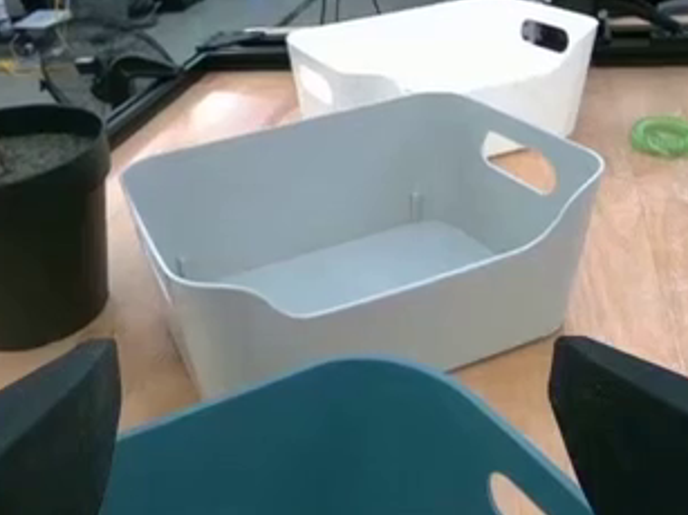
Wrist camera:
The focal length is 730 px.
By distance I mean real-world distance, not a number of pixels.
Distance (point 556,312, point 202,475) = 197 millimetres.
farther of point 72,83 and point 646,225 = Point 72,83.
point 202,475 camera range = 209 millimetres.
point 478,10 or point 556,312 farther away = Point 478,10.
farther from viewpoint point 28,39 vs point 657,307 = Point 28,39.
